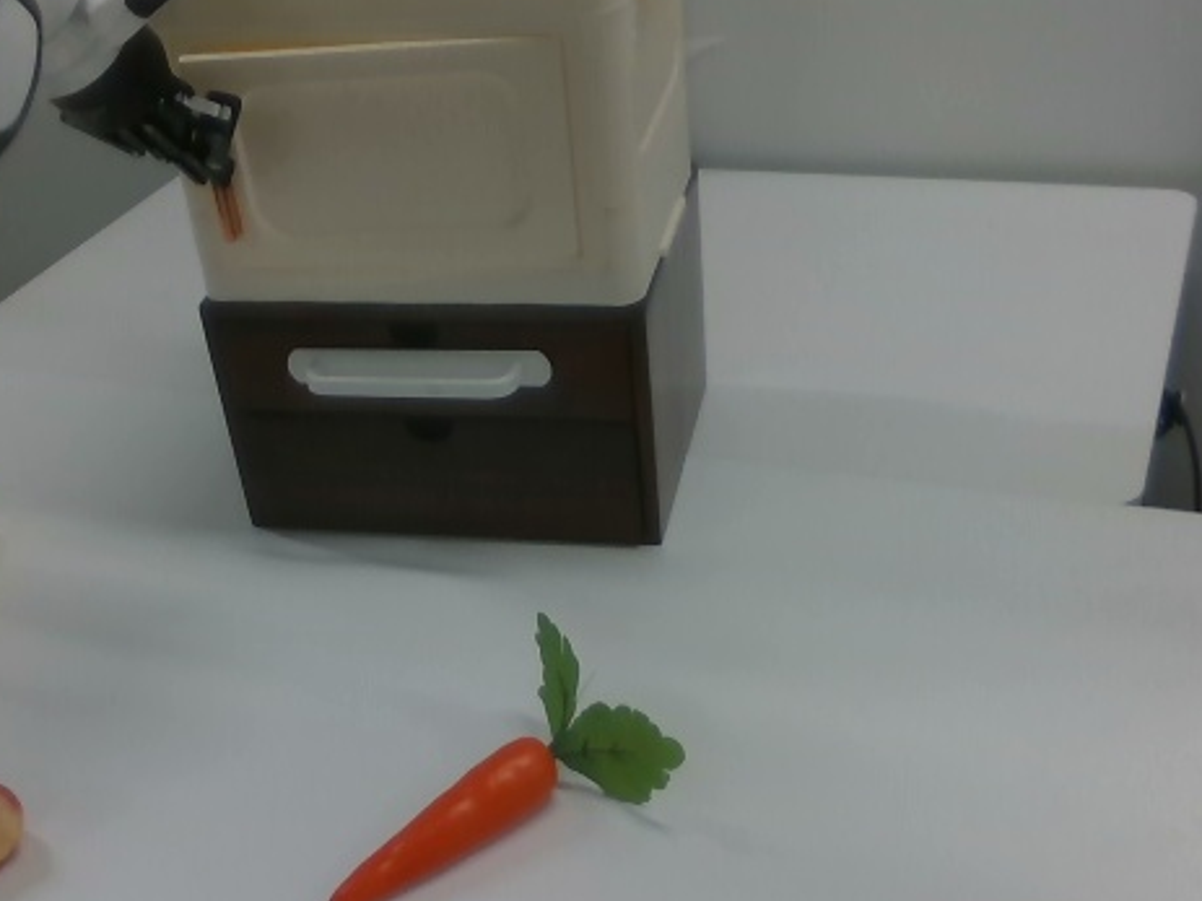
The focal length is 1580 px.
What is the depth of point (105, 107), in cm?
95.0
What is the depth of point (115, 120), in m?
0.964
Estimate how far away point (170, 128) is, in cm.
101.3
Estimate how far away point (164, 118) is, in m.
0.998
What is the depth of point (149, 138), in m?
1.040
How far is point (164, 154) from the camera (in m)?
1.060
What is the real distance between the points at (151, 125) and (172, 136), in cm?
2.1
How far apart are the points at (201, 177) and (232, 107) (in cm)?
11.2
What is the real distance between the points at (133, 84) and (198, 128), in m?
0.106
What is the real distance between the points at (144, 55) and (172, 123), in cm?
6.2
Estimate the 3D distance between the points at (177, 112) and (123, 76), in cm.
5.5
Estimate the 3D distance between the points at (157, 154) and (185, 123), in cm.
6.6
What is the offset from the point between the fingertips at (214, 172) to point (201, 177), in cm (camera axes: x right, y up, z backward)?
-0.9, -0.4, 0.1
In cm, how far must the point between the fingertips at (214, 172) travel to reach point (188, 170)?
2.3
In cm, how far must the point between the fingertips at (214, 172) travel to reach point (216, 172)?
2.3
